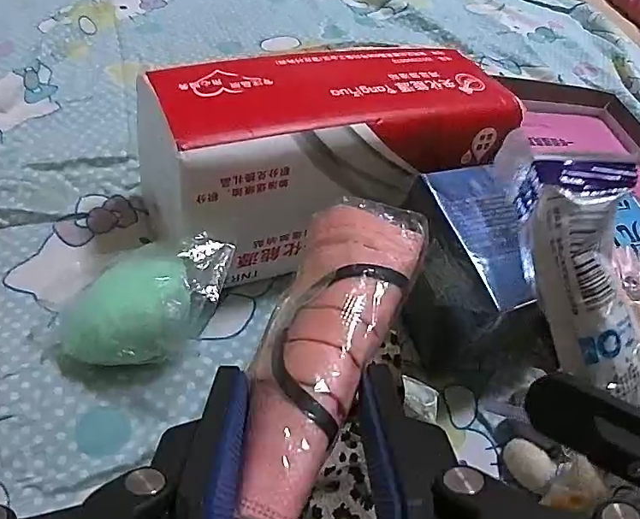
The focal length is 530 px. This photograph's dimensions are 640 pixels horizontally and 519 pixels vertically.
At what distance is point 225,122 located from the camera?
0.192 m

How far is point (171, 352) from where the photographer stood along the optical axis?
0.196 metres

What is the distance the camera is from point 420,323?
24.6 cm

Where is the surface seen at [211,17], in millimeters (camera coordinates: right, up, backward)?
(-89, 200, -395)

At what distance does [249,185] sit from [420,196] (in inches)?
3.09

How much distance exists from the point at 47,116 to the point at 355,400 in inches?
10.46

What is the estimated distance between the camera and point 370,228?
142 millimetres

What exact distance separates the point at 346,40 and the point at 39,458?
1.241 feet

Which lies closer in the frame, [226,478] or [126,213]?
[226,478]

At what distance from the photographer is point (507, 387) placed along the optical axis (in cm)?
25.0

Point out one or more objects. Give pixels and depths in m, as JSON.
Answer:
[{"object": "wrapped pink roll", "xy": [320, 358], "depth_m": 0.117}]

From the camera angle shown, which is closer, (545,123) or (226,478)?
(226,478)

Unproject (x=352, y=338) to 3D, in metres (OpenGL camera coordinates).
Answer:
(0.008, -0.018, -0.121)

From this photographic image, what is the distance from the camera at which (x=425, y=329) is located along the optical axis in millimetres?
244

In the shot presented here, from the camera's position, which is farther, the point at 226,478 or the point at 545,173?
the point at 545,173

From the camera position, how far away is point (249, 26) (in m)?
0.397

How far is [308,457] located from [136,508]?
44 millimetres

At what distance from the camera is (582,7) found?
2.055 feet
